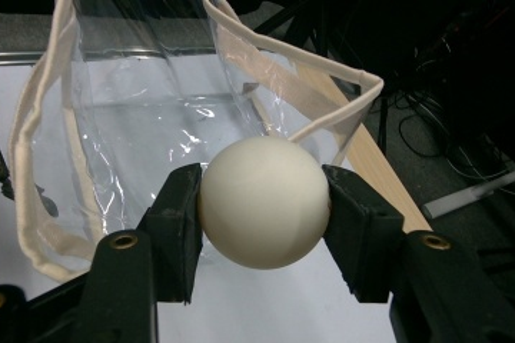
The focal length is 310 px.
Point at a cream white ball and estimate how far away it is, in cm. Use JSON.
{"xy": [263, 202], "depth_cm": 8.1}
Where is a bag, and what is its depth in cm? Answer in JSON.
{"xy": [140, 100], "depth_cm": 38.7}
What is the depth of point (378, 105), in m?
1.587
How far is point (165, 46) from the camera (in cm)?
43.8
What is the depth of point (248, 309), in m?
0.309
